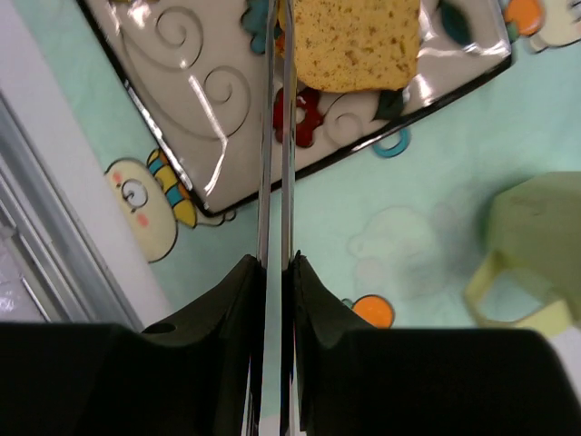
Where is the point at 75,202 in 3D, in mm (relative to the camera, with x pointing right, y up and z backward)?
(-149, 15, -244)

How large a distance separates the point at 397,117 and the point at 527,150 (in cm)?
9.6

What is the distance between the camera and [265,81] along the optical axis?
0.215 m

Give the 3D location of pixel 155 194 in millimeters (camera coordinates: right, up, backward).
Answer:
(-92, 19, -241)

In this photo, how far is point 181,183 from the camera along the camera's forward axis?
22.3 centimetres

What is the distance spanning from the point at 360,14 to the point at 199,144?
11.7 centimetres

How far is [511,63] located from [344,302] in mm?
182

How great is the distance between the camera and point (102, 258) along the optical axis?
253 millimetres

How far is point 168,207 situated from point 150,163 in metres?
0.032

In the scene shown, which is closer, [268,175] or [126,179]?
[268,175]

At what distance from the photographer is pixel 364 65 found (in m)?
0.190

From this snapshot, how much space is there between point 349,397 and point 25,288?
0.960 ft

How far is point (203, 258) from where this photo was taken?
9.86 inches

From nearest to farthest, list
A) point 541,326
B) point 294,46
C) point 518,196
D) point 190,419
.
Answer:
point 190,419
point 541,326
point 294,46
point 518,196

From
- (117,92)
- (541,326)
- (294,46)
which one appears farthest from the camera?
(117,92)

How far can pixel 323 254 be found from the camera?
0.249 meters

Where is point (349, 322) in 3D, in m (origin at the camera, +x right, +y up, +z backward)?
(0.013, -0.022, -0.081)

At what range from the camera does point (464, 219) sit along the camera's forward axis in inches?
9.53

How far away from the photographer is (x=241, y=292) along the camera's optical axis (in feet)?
0.342

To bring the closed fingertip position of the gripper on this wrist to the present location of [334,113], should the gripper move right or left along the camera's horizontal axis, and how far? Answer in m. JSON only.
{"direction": "right", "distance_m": 0.033}

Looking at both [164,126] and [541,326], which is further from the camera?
[164,126]

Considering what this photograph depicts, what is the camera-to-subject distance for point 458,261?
0.249m

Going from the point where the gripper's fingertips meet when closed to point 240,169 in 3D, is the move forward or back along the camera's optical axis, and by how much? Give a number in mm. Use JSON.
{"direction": "forward", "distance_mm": 74}

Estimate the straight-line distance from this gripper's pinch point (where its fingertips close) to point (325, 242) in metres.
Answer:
0.102

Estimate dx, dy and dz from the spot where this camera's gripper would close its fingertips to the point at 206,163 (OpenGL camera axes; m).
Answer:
(-0.046, 0.054, -0.073)

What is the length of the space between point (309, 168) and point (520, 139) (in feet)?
0.463
